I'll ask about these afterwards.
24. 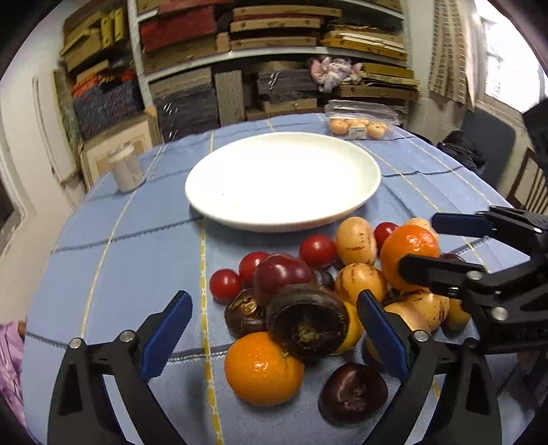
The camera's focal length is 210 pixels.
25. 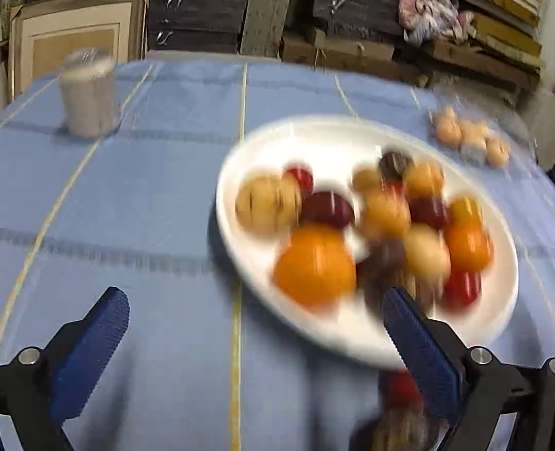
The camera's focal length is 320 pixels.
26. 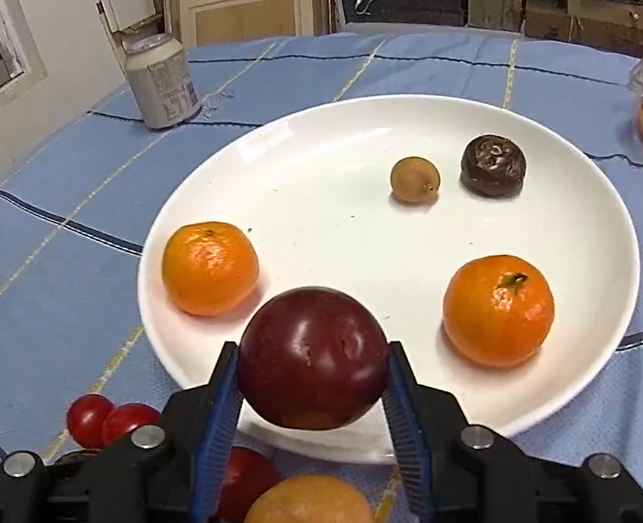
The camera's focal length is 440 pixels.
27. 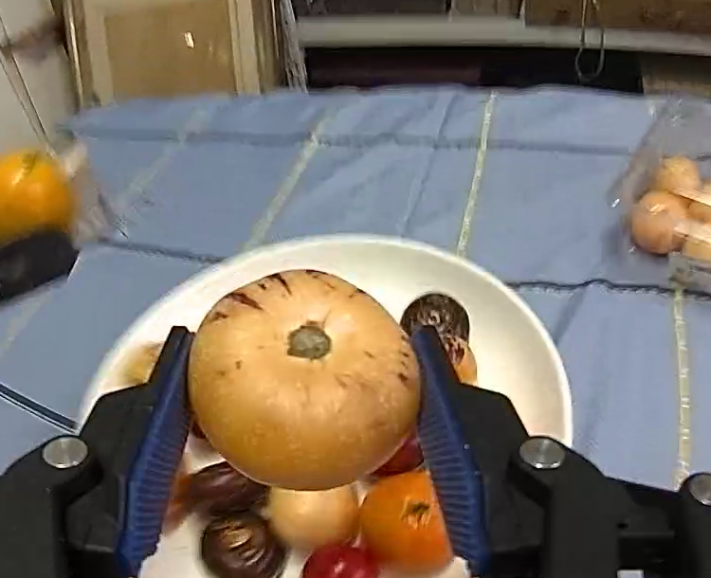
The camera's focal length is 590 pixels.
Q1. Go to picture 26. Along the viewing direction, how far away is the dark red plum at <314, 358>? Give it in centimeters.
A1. Its depth is about 10.3 cm.

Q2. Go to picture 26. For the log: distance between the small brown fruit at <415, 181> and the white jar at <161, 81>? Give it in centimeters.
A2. approx 28.2 cm

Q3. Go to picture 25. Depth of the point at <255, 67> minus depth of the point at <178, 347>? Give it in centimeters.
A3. The point at <255, 67> sits 31.9 cm further back.

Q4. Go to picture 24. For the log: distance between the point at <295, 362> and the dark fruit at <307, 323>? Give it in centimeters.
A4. It comes to 2.8 cm.

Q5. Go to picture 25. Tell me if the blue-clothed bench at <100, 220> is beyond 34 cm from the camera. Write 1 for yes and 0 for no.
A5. 0

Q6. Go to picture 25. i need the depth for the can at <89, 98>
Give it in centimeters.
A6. It's about 26.0 cm away.

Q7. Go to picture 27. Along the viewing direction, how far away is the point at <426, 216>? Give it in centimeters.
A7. It's 44.2 cm away.

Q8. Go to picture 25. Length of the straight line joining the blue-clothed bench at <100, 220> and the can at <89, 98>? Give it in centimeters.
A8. They're about 13.7 cm apart.

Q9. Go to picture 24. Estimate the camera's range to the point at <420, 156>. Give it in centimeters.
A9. Roughly 34.7 cm from the viewpoint.

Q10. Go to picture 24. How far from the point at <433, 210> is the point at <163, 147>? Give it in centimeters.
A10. approx 64.6 cm

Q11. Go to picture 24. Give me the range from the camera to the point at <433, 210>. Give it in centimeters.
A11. Approximately 22.7 cm.

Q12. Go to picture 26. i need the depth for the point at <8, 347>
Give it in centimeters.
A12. The point at <8, 347> sits about 23.5 cm away.

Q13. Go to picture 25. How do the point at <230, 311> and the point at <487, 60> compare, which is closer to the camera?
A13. The point at <230, 311> is the nearer one.

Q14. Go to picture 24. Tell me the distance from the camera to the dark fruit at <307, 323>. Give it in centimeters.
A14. It's roughly 9.6 cm from the lens.

